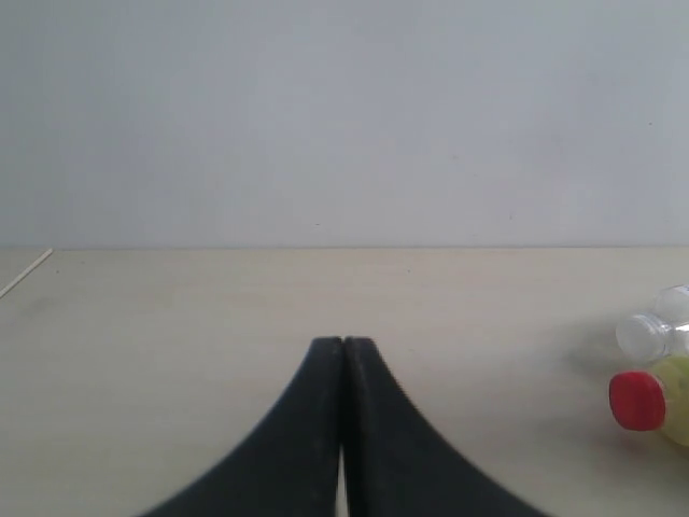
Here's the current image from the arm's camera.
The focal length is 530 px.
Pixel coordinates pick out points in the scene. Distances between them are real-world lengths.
**From the spot at pixel (164,126), how far is the spot at pixel (76,302)? Reply in plain English.**
Straight line: 9.0 inches.

**In this picture, how far from the camera is the spot at pixel (262,117)? Reply in plain English.**
Depth: 25.2 inches.

**What's the z-distance of the spot at pixel (164,126) from the camera? Reply in plain English.**
Approximately 25.6 inches.

**Of the two, the spot at pixel (76,302) and the spot at pixel (590,429), which is closest to the camera? Reply in plain English.**
It's the spot at pixel (590,429).

